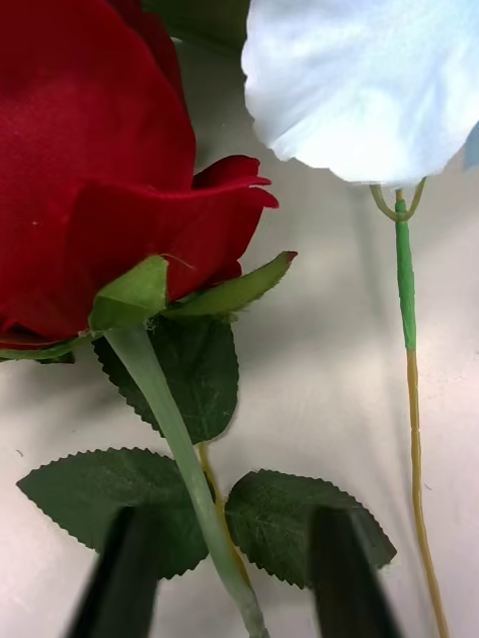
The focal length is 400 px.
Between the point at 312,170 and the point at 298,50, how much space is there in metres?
0.09

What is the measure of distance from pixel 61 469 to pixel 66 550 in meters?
0.02

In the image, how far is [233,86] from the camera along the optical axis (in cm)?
14.0

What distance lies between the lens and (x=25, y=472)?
0.376 ft

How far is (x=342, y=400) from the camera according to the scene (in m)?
0.14

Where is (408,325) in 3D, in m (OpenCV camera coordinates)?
(0.062, 0.002, 0.145)

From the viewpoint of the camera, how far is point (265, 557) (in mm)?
121

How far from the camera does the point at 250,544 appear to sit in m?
0.12

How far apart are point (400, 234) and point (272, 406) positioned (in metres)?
0.08

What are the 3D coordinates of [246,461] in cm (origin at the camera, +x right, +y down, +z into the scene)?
(0.2, 4.6, 12.8)

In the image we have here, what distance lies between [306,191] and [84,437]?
0.11 meters

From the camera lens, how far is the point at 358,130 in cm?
6.0

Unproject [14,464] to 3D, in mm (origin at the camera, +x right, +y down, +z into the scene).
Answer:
(-66, 43, 114)

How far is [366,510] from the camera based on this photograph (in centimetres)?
13.4

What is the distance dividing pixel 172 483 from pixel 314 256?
0.290 ft

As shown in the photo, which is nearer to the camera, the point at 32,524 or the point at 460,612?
the point at 32,524

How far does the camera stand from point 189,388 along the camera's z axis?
0.410 feet

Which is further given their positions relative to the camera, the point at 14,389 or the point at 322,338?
the point at 322,338

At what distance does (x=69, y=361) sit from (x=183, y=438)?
41 mm

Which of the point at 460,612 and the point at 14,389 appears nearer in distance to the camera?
the point at 14,389

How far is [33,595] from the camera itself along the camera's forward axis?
0.11 metres
